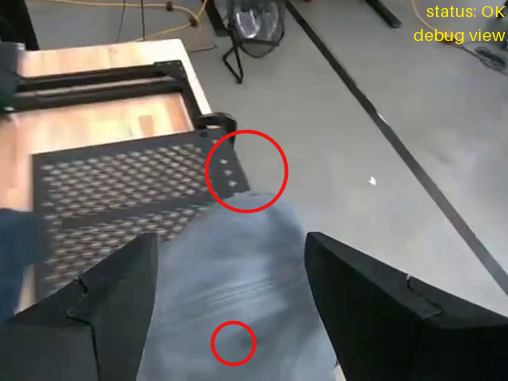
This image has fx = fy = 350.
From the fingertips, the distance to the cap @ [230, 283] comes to 15 cm.
